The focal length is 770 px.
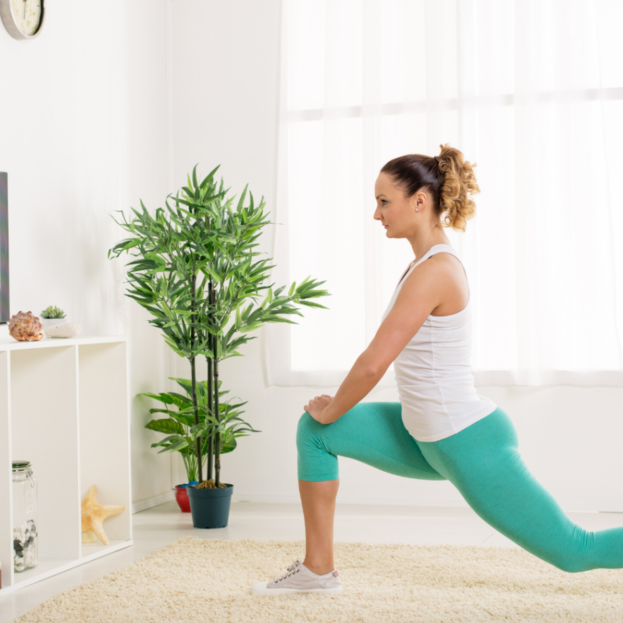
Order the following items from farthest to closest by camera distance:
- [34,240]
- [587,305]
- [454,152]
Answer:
1. [587,305]
2. [34,240]
3. [454,152]

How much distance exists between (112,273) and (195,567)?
143 cm

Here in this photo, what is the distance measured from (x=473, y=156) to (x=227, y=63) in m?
1.32

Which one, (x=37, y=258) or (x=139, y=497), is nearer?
(x=37, y=258)

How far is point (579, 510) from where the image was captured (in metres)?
3.40

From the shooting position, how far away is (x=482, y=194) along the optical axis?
3.52 meters

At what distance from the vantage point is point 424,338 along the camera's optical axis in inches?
77.3

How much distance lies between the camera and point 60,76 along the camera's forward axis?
118 inches

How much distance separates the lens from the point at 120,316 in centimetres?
342

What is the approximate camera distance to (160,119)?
12.7 feet

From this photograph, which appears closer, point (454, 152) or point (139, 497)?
point (454, 152)

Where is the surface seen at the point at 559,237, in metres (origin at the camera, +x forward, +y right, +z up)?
(3.42, 1.09, 0.33)

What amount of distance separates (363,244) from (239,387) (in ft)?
3.04

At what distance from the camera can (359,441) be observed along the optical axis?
2.07m

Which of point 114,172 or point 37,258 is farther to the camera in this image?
point 114,172

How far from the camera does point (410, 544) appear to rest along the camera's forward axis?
9.04 ft

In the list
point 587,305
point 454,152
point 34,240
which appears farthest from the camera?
point 587,305

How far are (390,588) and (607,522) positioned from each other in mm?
1367

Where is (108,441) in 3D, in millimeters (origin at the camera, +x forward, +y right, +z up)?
(2814, -745, -477)

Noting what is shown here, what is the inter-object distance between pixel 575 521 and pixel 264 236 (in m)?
1.90

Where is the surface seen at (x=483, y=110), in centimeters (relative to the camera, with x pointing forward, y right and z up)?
(352, 78, 91)

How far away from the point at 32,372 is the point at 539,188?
7.44 feet

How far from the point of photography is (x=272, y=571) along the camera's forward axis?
2.39 m
